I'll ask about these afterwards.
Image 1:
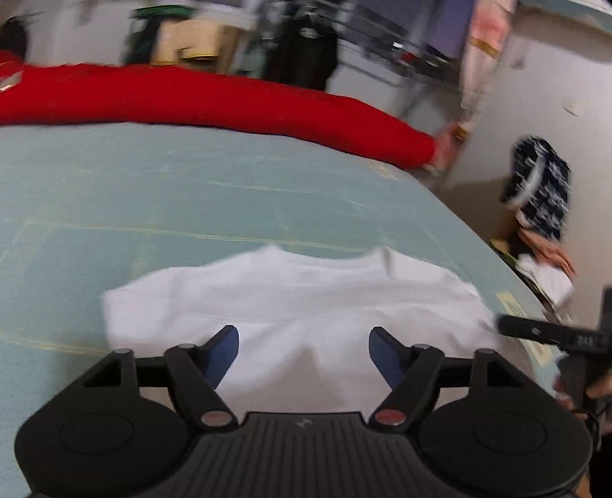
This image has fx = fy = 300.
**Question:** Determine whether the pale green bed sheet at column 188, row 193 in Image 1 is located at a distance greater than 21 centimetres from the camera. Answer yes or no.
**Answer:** Yes

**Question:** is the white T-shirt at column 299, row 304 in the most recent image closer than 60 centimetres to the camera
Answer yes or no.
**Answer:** Yes

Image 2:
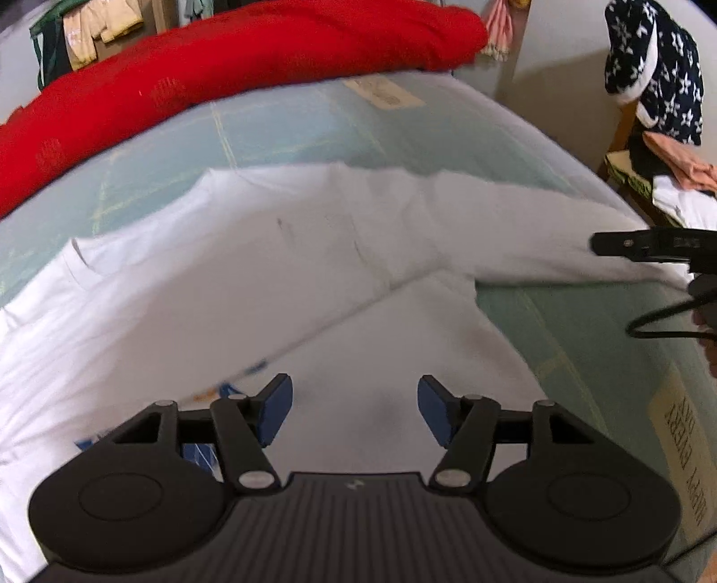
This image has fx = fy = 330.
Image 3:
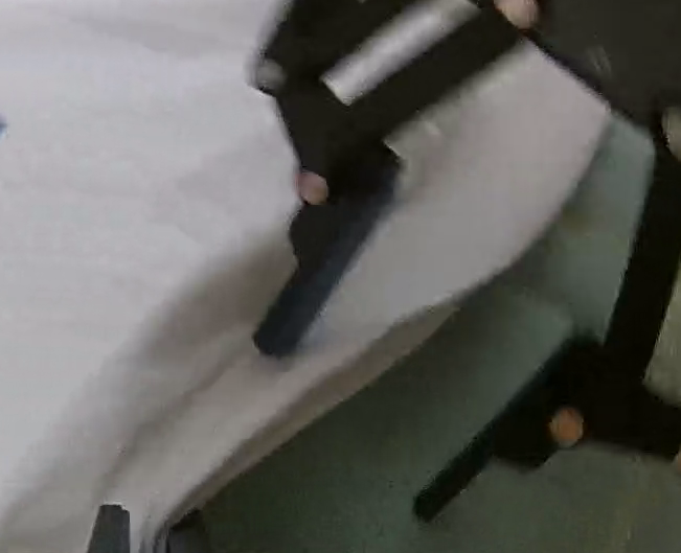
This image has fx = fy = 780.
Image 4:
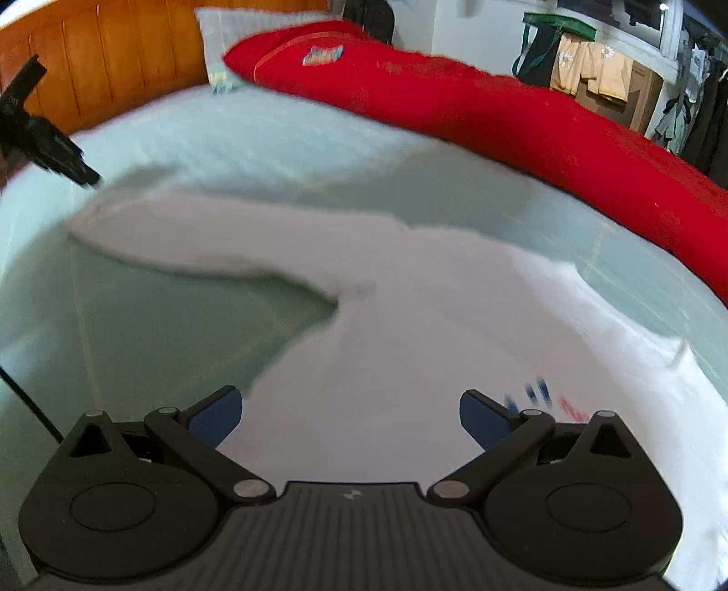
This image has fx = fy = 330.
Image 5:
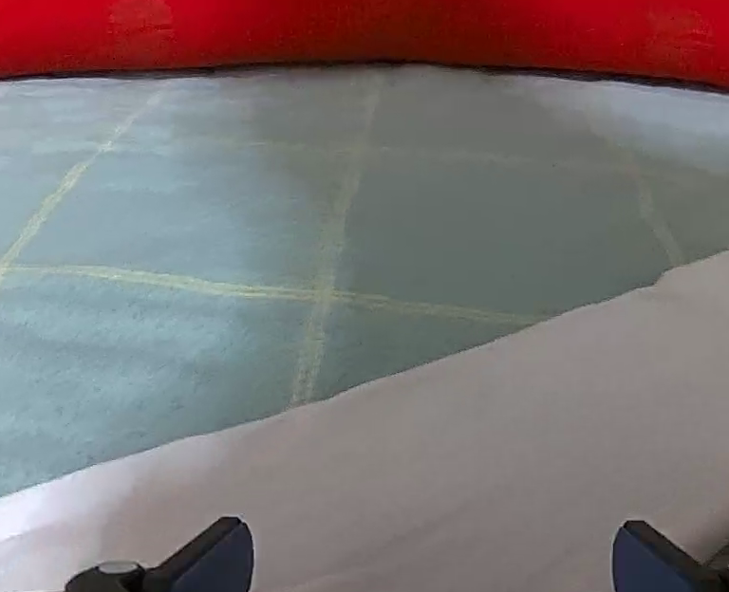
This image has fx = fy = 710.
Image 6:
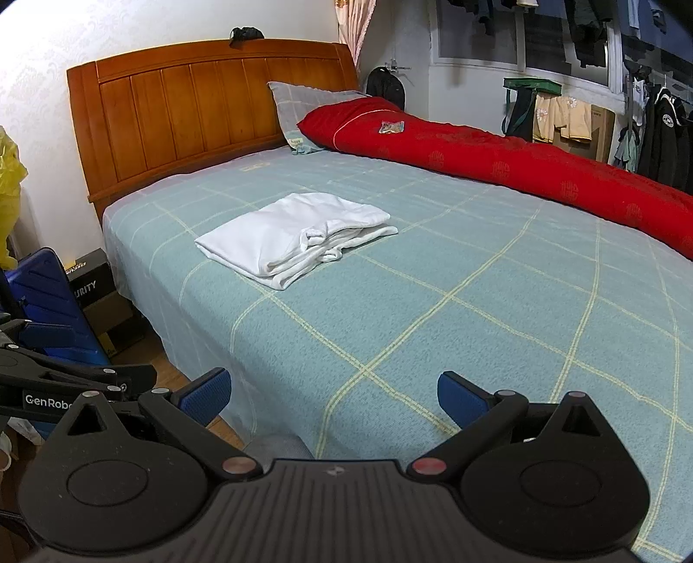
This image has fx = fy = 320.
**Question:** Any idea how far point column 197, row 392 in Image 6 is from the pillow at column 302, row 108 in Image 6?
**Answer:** 153.0 centimetres

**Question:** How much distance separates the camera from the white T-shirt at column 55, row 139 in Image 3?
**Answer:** 28.2 centimetres

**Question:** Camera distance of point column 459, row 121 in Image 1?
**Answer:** 184.1 centimetres

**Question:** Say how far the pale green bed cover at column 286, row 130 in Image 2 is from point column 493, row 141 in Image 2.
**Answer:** 26.8 centimetres

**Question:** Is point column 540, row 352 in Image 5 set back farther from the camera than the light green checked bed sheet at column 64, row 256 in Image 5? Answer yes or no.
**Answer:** No

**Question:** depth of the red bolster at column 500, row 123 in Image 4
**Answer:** 45.0 centimetres

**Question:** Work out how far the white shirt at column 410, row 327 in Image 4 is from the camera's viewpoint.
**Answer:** 25.2 centimetres

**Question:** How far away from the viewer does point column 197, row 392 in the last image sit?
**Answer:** 10.8 centimetres

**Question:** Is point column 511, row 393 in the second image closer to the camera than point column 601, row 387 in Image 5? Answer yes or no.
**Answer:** Yes

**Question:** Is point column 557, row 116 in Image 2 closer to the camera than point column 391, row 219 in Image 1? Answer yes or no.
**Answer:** No

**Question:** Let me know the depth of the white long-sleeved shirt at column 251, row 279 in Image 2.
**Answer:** 22.4 centimetres

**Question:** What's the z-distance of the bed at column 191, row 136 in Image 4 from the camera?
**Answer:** 55.5 centimetres

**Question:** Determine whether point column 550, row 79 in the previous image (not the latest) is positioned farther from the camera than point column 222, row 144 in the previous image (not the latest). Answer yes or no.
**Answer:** Yes

